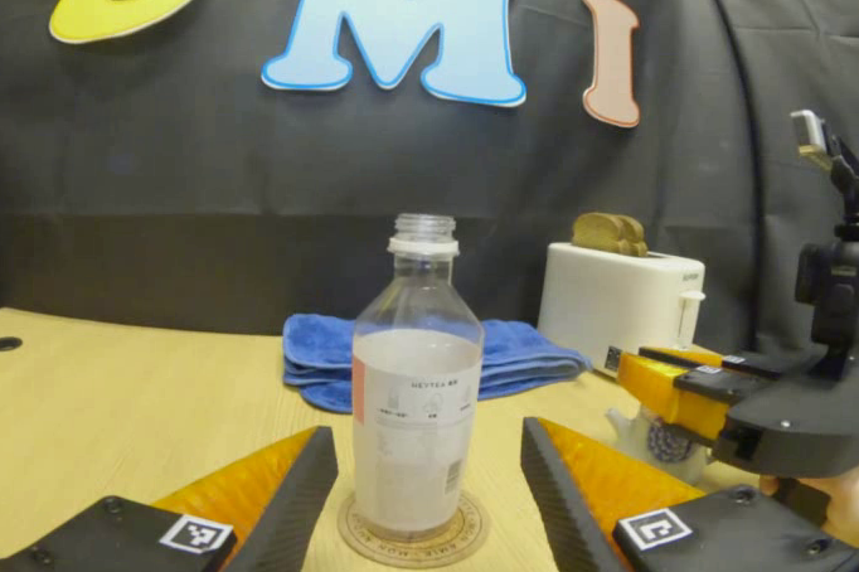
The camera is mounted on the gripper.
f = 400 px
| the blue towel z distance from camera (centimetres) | 43.2 |
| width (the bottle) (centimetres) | 5.7 |
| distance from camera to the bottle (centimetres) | 16.6 |
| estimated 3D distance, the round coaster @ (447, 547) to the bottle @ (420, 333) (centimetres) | 15.6 |
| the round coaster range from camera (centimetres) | 17.5 |
